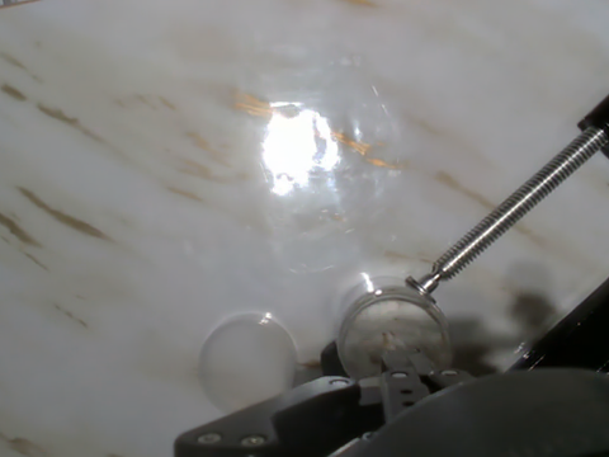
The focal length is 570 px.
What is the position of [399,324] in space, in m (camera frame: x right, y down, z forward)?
(0.056, 0.056, 0.337)

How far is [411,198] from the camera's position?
1.278 ft

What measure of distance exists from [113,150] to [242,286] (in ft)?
0.426

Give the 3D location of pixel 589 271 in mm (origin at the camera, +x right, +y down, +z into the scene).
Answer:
(191, 29, 386)

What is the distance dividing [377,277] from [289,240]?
6.5cm

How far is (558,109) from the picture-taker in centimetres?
38.5

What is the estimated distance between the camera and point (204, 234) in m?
0.396

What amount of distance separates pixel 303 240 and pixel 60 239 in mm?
169

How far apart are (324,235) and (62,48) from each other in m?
0.222

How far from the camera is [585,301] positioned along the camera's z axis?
1.266 ft

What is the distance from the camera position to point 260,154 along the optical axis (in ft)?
1.292

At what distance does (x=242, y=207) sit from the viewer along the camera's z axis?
0.395m

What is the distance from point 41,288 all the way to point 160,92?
0.525ft

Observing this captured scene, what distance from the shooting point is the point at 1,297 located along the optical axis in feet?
1.322

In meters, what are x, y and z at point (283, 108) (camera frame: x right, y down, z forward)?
(-0.014, -0.082, 0.393)

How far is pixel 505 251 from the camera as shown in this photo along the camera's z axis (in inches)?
15.26

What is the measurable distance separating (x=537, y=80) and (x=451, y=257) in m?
0.131

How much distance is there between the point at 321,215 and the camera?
392 millimetres
